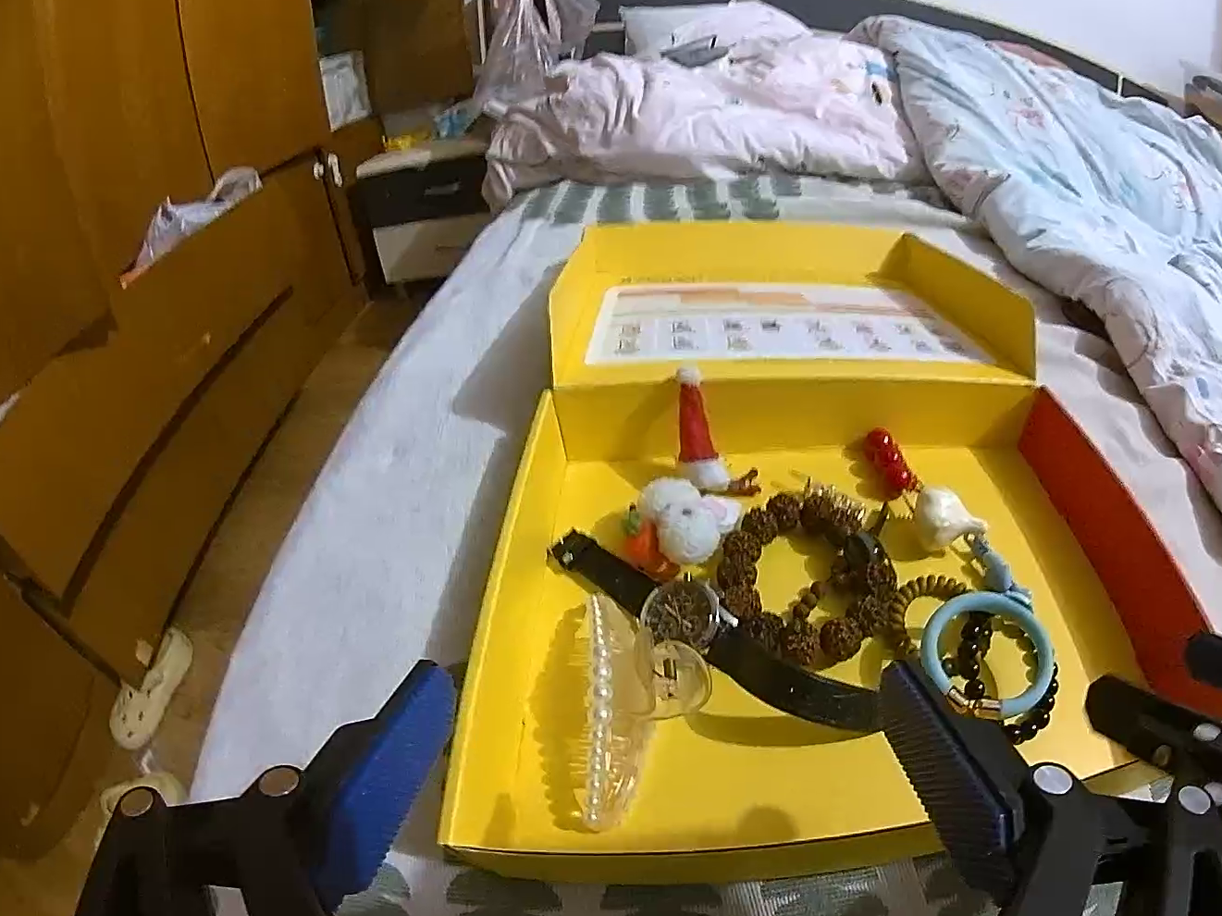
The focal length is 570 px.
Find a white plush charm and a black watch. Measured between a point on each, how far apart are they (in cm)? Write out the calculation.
White plush charm: at (691, 525), depth ≈ 26.5 cm
Black watch: at (809, 696), depth ≈ 20.1 cm
Offset in the image plane ≈ 7.5 cm
Depth offset = 26.5 − 20.1 = 6.4 cm
Straight-line distance = √(offset in the image plane² + depth offset²) = √(7.5² + 6.4²) = 9.9 cm
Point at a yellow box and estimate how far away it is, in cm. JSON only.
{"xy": [743, 792], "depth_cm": 20.8}
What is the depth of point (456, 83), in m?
1.249
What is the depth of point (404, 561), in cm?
30.0
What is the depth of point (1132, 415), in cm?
36.9
